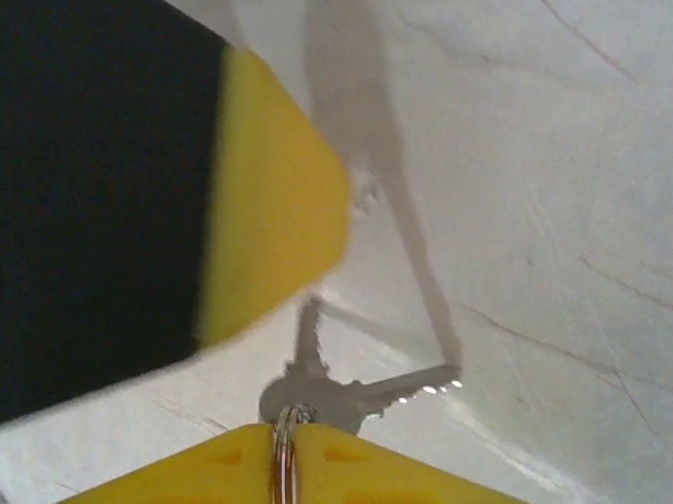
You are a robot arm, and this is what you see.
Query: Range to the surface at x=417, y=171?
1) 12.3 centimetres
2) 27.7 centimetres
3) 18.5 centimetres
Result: 1
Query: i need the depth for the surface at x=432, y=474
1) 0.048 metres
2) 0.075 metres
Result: 2
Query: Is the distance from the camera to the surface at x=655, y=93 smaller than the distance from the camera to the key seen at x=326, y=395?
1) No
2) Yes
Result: 2
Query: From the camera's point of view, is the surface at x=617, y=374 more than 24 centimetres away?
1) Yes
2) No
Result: 2
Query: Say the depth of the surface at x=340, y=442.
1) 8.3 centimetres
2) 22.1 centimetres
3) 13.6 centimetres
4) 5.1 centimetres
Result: 1
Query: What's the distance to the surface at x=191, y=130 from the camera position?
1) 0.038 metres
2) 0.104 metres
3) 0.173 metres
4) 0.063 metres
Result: 4
